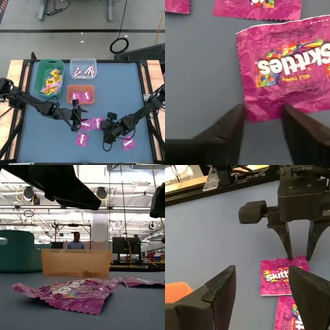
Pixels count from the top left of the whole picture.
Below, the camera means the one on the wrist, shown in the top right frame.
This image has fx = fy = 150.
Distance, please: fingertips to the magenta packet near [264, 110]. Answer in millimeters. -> 3
